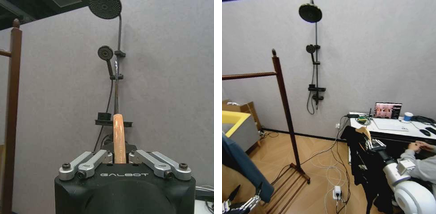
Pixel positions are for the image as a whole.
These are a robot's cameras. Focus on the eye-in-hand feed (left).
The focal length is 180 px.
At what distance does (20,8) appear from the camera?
394.3 cm

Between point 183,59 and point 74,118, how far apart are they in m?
1.023

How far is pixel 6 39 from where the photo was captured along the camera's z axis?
2.385 metres

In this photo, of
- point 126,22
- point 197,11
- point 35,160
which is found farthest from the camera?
point 35,160

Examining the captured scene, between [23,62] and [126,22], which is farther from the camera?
[23,62]

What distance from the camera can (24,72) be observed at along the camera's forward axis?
197.8cm

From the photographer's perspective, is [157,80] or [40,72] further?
[40,72]

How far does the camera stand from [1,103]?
2.330 m

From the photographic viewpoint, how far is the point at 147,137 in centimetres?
128.8

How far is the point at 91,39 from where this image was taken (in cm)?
157.9

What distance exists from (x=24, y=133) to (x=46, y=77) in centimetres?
66.2

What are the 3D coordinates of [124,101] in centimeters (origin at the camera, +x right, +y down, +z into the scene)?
(14.4, -4.7, 138.9)

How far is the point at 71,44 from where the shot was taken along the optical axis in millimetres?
1686

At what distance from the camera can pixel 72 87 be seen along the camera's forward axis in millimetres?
1639

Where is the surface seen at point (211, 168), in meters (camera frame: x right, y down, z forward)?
(0.661, 0.390, 1.086)

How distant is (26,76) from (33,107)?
1.270 feet

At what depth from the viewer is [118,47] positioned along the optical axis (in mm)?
1380

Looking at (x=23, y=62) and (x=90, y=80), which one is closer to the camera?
(x=90, y=80)

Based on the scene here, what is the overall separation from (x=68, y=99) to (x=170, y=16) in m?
1.084

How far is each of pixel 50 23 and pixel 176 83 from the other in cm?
143.0

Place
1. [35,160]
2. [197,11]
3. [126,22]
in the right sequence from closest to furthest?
[197,11], [126,22], [35,160]

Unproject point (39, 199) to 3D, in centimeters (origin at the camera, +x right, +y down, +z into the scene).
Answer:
(-66.9, 92.0, 173.4)

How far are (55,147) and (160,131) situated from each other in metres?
1.014
